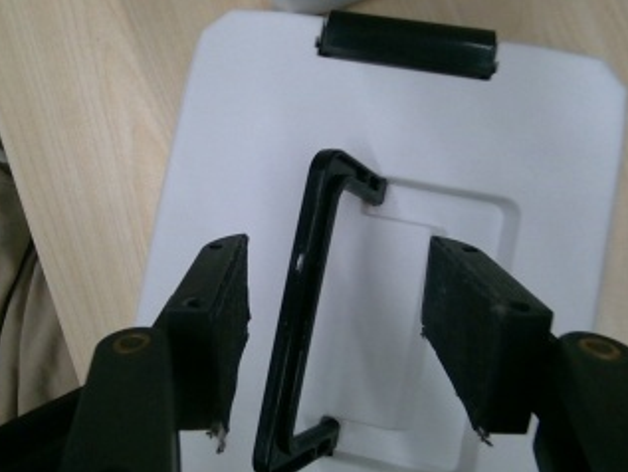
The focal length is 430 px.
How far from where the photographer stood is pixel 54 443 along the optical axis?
6.0cm

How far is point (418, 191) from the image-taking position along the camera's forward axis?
0.556 ft

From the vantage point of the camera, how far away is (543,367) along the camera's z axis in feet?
0.24

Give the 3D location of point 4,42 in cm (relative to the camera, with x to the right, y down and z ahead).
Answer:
(-15.7, -9.8, 21.0)

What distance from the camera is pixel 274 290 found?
17.2 cm

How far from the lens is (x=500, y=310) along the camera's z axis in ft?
0.24

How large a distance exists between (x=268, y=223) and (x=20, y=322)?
0.23m

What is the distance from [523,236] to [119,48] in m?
0.20

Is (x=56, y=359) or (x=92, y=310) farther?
(x=56, y=359)

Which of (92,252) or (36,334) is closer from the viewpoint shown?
(92,252)

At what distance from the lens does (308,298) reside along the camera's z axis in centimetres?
12.6

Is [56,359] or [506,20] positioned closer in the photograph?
[506,20]

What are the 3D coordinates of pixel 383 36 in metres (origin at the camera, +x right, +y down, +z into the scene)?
(0.027, -0.078, 0.170)

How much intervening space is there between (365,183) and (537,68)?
8.5 centimetres

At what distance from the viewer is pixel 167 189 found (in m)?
0.18

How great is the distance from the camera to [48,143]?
8.13 inches

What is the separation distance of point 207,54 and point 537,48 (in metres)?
0.13
